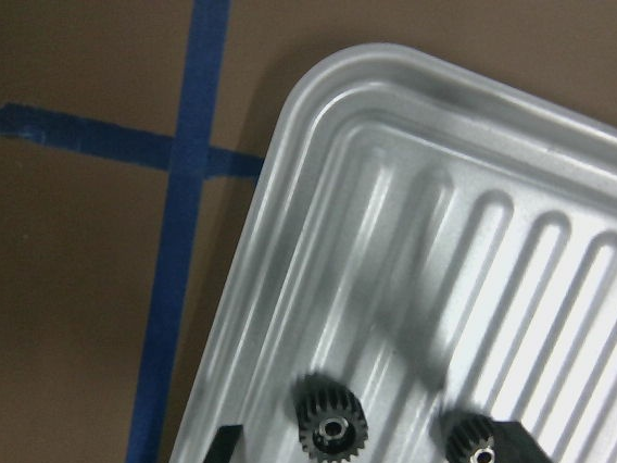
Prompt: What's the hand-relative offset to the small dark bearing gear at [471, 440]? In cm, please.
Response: 3.3 to the right / 0.0 up / 0.1 forward

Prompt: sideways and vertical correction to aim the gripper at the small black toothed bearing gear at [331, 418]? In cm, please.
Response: 1.1 to the left / 0.9 up

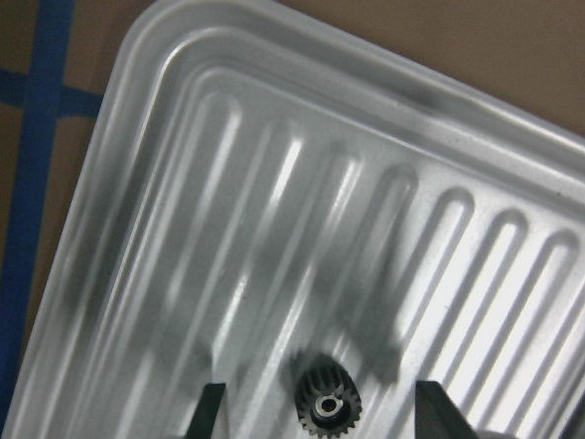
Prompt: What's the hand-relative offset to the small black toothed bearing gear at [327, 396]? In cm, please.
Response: 0.2 to the right / 0.6 up / 0.6 back

